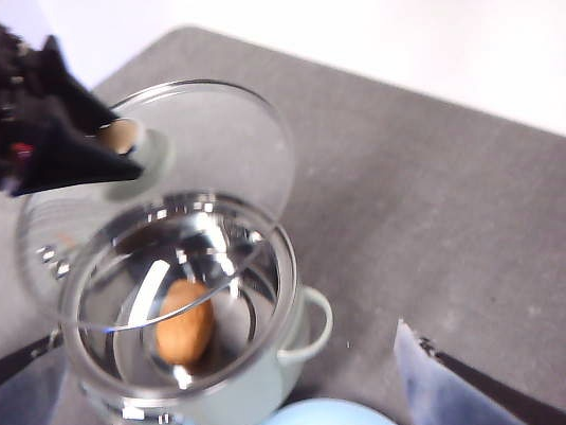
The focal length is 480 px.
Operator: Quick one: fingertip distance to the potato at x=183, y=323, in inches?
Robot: 13.4
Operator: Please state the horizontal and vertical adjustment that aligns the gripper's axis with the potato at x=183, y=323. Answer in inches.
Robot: 2.0 left / 6.4 down
